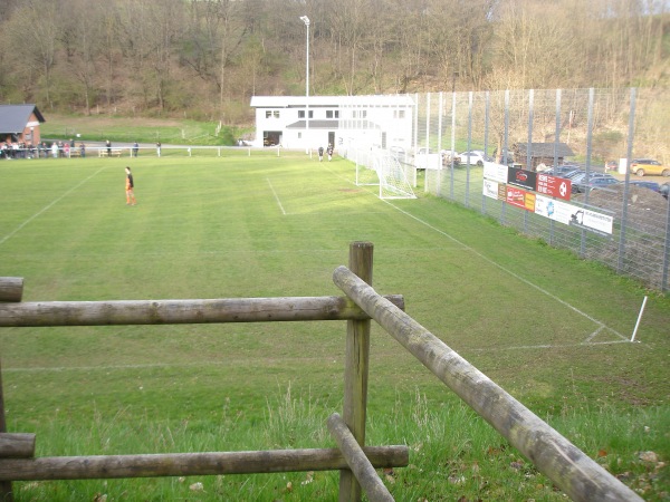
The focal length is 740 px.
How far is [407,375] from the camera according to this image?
34.1 feet

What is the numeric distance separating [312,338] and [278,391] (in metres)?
2.45

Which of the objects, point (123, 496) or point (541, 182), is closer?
point (123, 496)

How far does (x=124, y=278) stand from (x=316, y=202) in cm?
1337

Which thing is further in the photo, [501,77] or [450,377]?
[501,77]

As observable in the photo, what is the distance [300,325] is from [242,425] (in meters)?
5.37

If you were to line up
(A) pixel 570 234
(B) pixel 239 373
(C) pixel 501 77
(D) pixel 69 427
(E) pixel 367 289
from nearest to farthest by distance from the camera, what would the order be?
(E) pixel 367 289
(D) pixel 69 427
(B) pixel 239 373
(A) pixel 570 234
(C) pixel 501 77

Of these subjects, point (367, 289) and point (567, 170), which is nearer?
point (367, 289)

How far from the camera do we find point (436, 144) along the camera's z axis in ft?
103

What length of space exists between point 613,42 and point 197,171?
1197 inches

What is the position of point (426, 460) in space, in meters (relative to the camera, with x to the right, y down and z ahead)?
(0.57, 1.31, 4.62)

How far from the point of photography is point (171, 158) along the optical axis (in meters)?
53.7

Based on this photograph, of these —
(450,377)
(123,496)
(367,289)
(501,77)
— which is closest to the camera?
(450,377)

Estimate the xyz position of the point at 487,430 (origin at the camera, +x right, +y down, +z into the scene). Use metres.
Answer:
(1.11, 1.30, 5.39)

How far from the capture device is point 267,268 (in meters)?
17.6

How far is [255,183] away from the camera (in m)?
36.1

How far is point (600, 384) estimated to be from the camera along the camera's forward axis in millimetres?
10109

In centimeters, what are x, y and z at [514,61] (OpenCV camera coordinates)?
(1016, -1073, 4200)

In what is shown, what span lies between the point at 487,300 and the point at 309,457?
11408 millimetres

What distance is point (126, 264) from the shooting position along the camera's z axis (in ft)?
59.2

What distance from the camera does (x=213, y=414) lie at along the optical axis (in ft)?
28.8

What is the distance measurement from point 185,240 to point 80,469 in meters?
18.3

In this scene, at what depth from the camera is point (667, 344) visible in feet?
39.3
